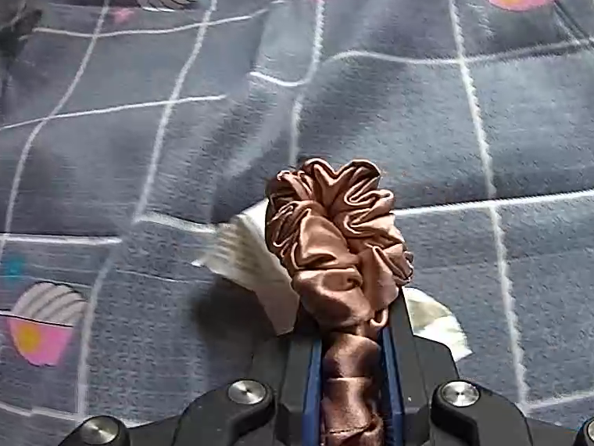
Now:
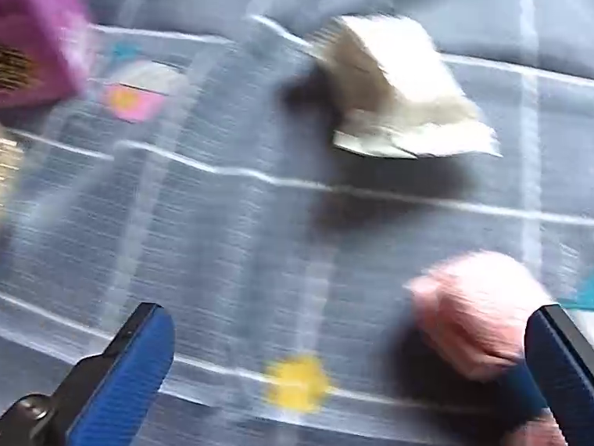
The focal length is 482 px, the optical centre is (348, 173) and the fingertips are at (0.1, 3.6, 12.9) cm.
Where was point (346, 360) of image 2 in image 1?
out of view
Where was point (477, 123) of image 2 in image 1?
[436, 304]
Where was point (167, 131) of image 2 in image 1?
[82, 377]
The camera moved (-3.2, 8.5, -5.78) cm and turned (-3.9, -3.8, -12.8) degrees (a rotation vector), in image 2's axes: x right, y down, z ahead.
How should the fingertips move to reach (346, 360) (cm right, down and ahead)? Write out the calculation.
In image 1: out of view, so can't triangulate
Estimated depth ≈ 20.7 cm
Right of the camera ≈ -0.1 cm
Down from the camera ≈ 8.5 cm
Offset = (right, down, depth) − fingertips = (-0.1, 8.5, 20.7) − (0.1, 3.6, 12.9) = (-0.2, 4.9, 7.8) cm
Would closing now pinch that exact spot? no
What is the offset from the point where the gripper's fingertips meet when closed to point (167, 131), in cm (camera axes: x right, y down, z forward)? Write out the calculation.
In image 1: (82, 377)
Lens distortion: too large to triangulate
Estimated depth ≈ 25.7 cm
Right of the camera ≈ -10.2 cm
Down from the camera ≈ -2.4 cm
Offset = (right, down, depth) − fingertips = (-10.2, -2.4, 25.7) − (0.1, 3.6, 12.9) = (-10.3, -6.0, 12.8) cm
Would closing now pinch that exact spot? no
